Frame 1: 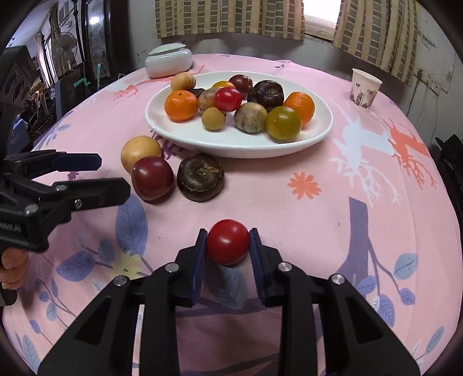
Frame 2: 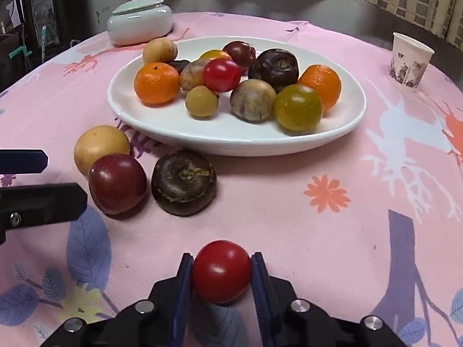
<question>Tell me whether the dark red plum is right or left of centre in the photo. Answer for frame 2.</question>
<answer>Left.</answer>
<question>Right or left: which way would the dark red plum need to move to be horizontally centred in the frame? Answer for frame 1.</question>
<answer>Right.</answer>
